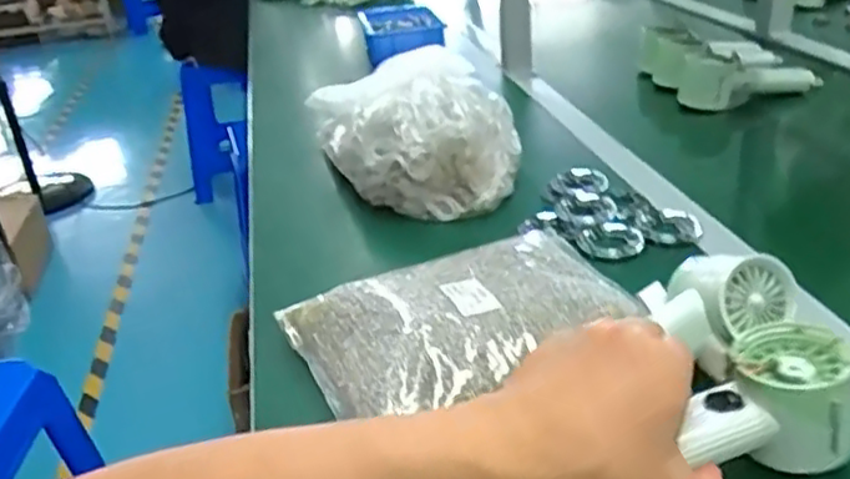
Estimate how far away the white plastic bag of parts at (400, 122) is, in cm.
85.7
